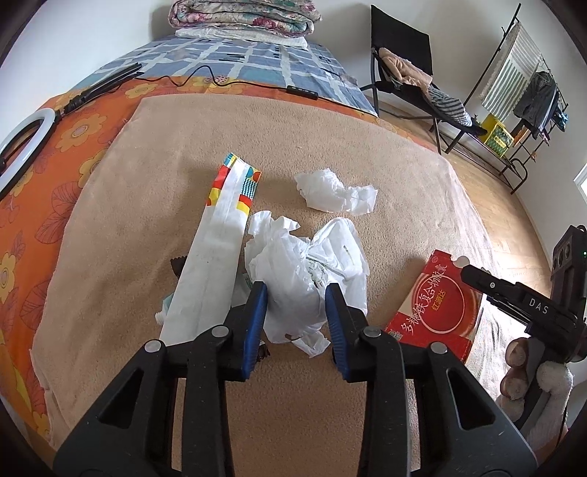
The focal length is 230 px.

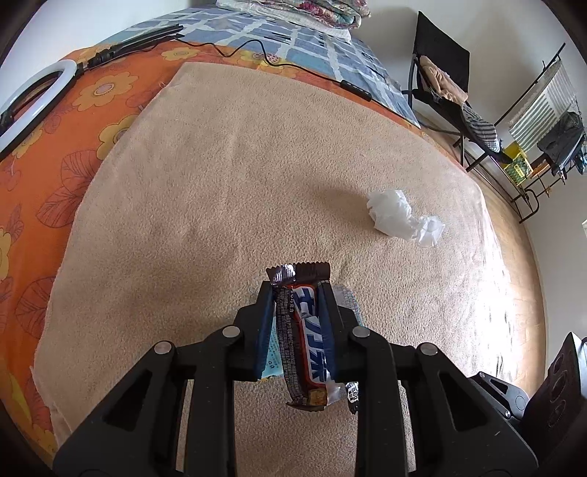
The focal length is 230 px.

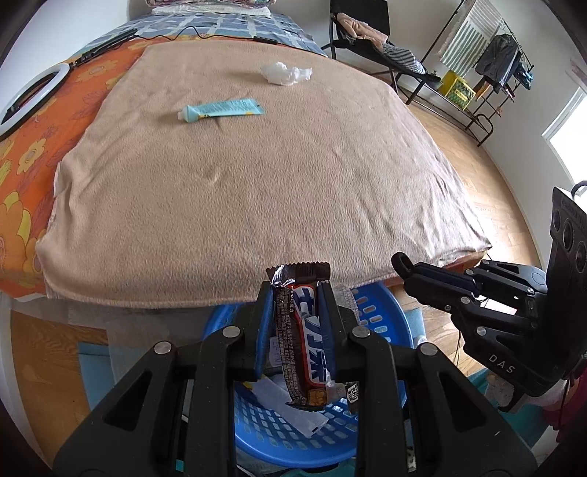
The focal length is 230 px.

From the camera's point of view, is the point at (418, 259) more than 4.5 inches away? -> Yes
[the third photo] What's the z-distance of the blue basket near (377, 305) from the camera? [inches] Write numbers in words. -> Eleven inches
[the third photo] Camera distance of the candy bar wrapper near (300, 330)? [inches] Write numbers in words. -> Four inches
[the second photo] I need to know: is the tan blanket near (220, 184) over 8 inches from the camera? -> No
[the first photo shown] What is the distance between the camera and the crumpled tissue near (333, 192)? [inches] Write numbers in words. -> Eight inches
